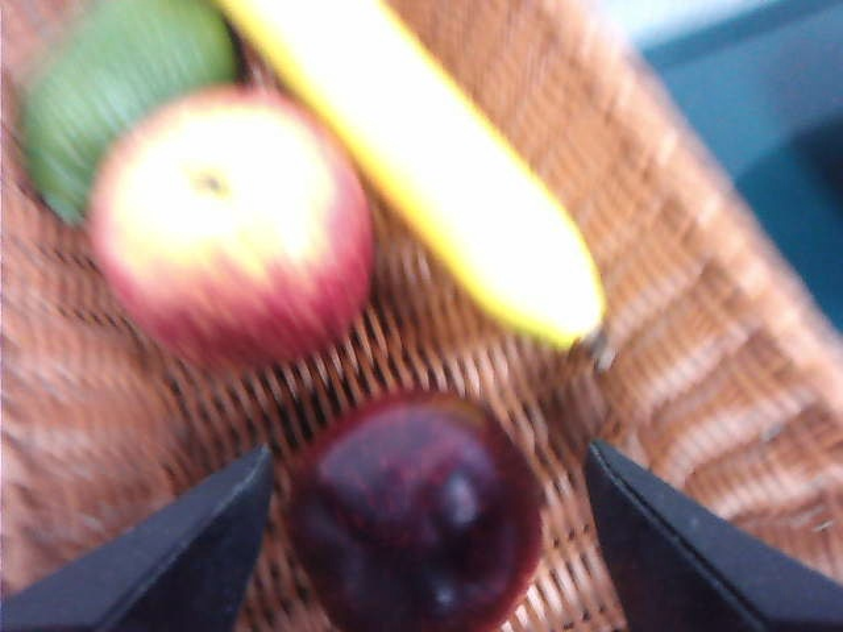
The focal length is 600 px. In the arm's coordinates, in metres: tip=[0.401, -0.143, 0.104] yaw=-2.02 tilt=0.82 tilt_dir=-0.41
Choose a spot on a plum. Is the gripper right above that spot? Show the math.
Plum: pixel (419, 512)
Where the gripper would land: (437, 466)
Gap right in the image ≈ -0.005 m
Gap up in the image ≈ -0.009 m
Image right, in the arm's axes = (cos(yaw), sin(yaw)) = (cos(-2.02), sin(-2.02)) = (-0.434, -0.901)
Image up, in the arm's axes = (-sin(yaw), cos(yaw)) = (0.901, -0.434)
Move = gap right · image right + gap up · image up = -0.005 · (-0.434, -0.901) + (-0.009) · (0.901, -0.434) = (-0.006, 0.008) m
Goal = tip + move = (0.401, -0.143) + (-0.006, 0.008) = (0.395, -0.135) m
Distance to move = √((-0.006)² + 0.008²) = 0.010 m
Lined up (within 0.02 m)? 0.010 < 0.02, so yes
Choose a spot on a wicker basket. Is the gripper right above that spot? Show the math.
Wicker basket: pixel (684, 394)
Where the gripper would land: (437, 466)
Gap right in the image ≈ 0.068 m
Gap up in the image ≈ 0.027 m
Image right, in the arm's axes = (cos(yaw), sin(yaw)) = (cos(-2.02), sin(-2.02)) = (-0.434, -0.901)
Image up, in the arm's axes = (-sin(yaw), cos(yaw)) = (0.901, -0.434)
Move = gap right · image right + gap up · image up = 0.068 · (-0.434, -0.901) + 0.027 · (0.901, -0.434) = (-0.005, -0.073) m
Goal = tip + move = (0.401, -0.143) + (-0.005, -0.073) = (0.396, -0.216) m
Distance to move = √((-0.005)² + (-0.073)²) = 0.073 m
Lined up (within 0.02 m)? 0.073 ≥ 0.02, so no
